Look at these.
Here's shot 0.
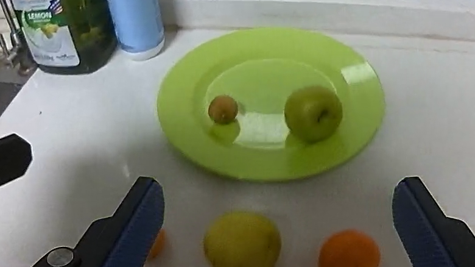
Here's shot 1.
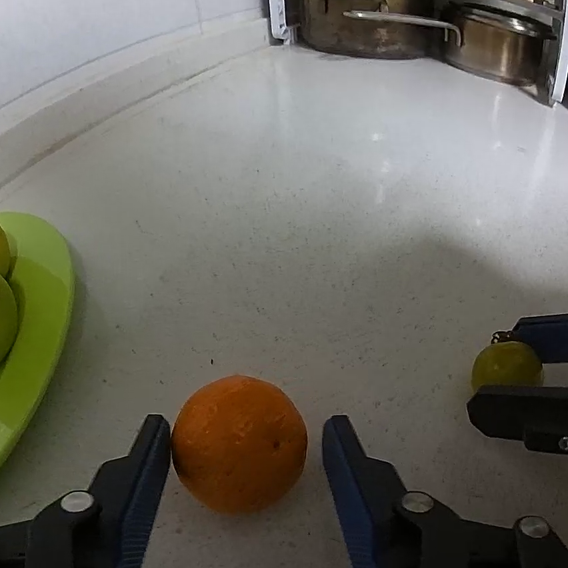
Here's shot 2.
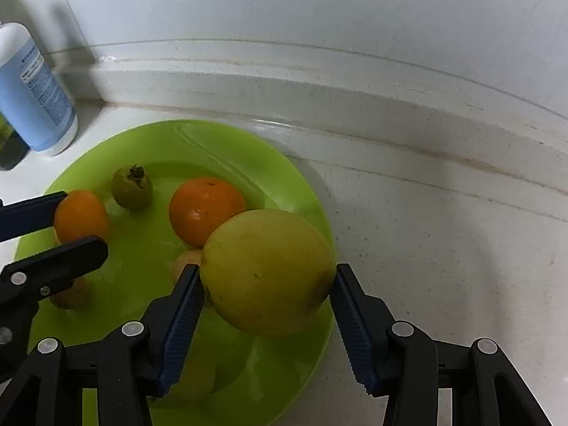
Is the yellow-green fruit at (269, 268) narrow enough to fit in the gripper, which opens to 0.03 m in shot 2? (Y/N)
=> N.
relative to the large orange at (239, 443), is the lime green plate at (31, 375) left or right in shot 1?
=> Left.
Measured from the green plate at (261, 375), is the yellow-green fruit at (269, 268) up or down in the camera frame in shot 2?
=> Up.
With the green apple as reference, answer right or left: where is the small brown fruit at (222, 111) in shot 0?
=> Left.
